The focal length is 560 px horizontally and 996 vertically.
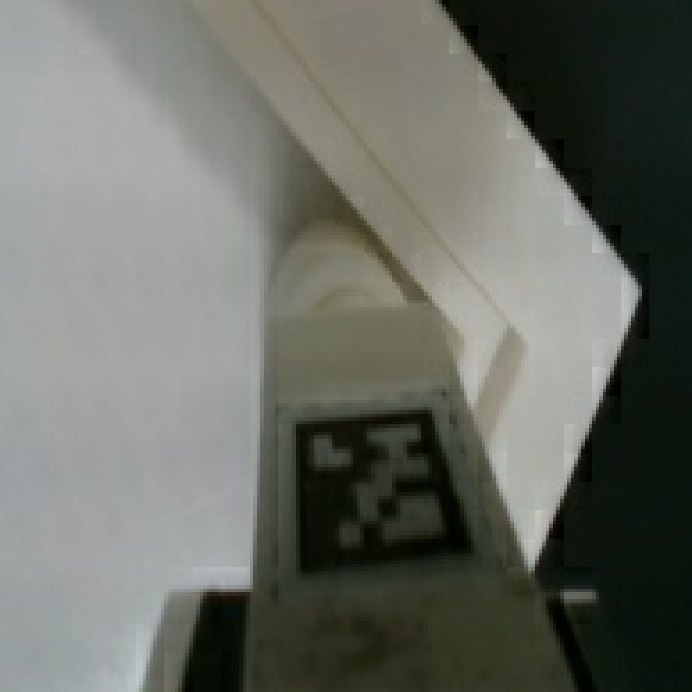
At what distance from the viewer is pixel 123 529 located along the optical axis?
137 millimetres

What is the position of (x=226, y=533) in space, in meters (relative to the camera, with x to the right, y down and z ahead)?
(-0.030, 0.026, 0.141)

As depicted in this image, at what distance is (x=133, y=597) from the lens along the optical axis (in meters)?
0.140

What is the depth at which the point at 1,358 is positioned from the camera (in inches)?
4.94

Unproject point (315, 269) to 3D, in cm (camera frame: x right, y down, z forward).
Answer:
(-0.6, -0.9, 11.9)

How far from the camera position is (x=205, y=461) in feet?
0.451

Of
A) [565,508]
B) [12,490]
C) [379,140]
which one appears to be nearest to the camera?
[379,140]

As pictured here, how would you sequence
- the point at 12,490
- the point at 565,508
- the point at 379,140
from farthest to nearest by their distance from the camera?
1. the point at 565,508
2. the point at 12,490
3. the point at 379,140

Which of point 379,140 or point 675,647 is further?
point 675,647

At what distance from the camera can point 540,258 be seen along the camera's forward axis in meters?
0.116

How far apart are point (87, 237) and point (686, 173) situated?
5.91 inches

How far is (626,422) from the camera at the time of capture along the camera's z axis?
0.525 feet

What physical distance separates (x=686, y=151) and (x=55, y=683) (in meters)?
0.179

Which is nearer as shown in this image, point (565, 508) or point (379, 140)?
point (379, 140)

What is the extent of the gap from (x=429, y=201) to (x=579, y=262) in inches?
1.34

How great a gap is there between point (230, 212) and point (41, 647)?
0.076 m

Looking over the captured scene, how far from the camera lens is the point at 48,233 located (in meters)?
0.123

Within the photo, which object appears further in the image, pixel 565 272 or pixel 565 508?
pixel 565 508

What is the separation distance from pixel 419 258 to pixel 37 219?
82 millimetres

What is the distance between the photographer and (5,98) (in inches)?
4.62

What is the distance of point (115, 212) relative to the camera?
0.125 m

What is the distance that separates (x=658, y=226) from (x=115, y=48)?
13.7cm

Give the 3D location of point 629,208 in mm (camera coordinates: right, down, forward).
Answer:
(74, -20, 149)
